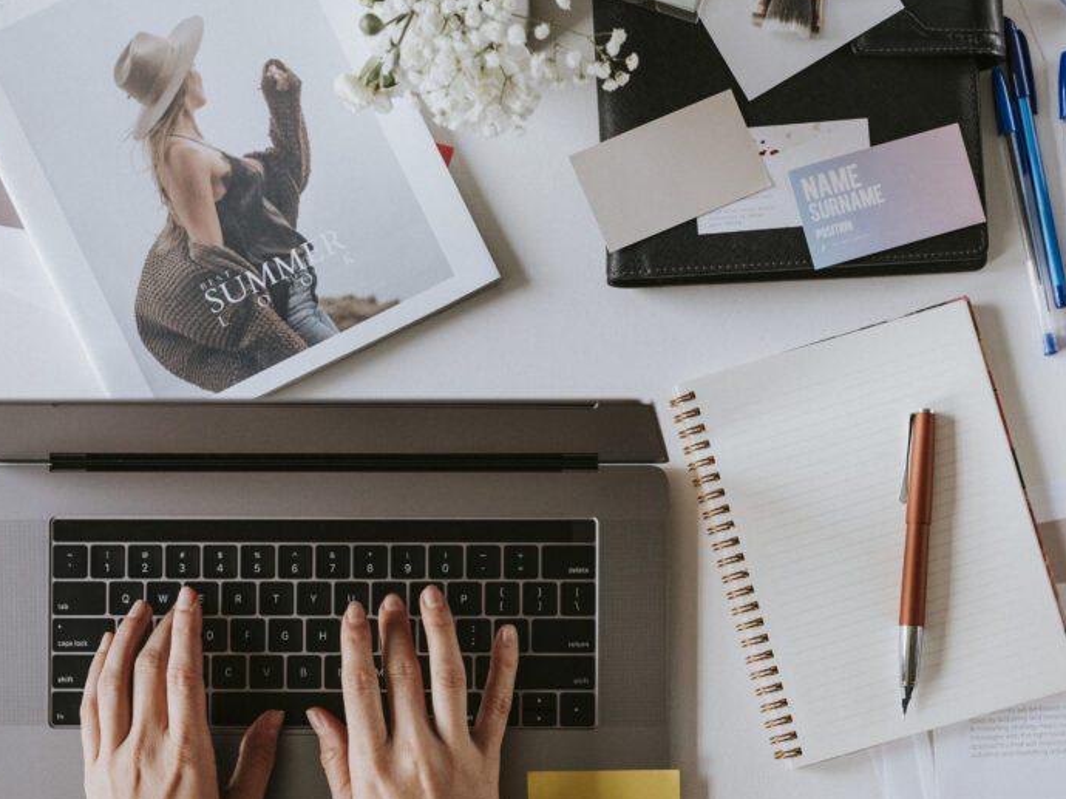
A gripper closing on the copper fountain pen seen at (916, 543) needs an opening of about 1.3 centimeters.
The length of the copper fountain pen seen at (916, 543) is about 14.9 centimeters.
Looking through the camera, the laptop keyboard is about 76.1 centimeters away.
